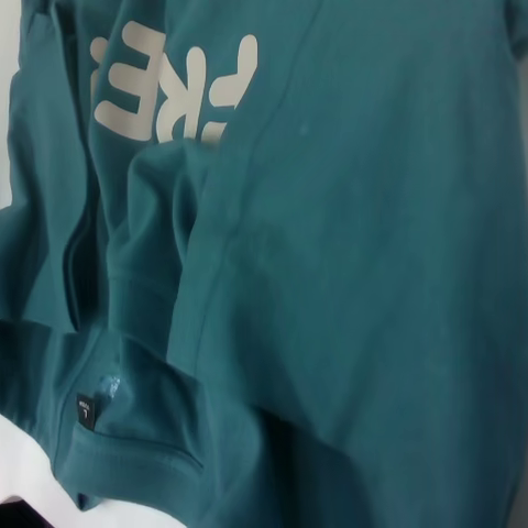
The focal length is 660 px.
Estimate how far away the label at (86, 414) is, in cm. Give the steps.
Real size ≈ 1.4 cm
Endpoints: (86, 396), (86, 428)
Size in pixels = 428 − 396 = 32 px
Depth = focal length × real size ÷ size in pixels = 660 × 1.4 ÷ 32 = 28.9 cm
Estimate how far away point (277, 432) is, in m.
0.24
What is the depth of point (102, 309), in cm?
36.1
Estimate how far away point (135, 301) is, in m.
0.30
